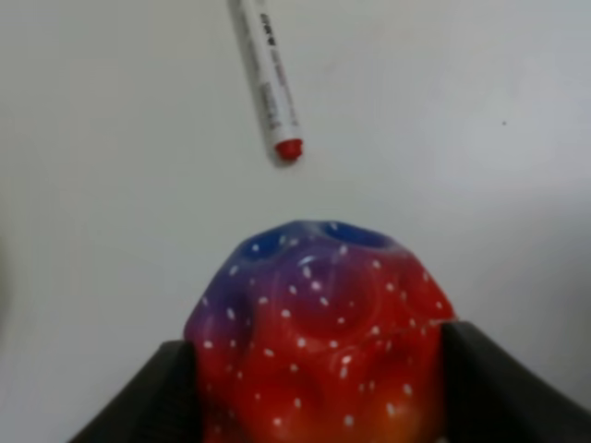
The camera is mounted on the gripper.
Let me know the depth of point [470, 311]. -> 28.3 cm.
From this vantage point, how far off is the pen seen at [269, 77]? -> 30.4 cm.
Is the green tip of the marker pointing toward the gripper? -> The tip pointing toward the gripper is red, not green.
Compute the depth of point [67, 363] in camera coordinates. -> 27.6 cm.
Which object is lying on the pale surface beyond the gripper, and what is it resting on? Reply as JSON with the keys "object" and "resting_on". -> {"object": "marker", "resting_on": "pale flat surface"}
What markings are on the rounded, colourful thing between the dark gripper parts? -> It is covered with small pale dots.
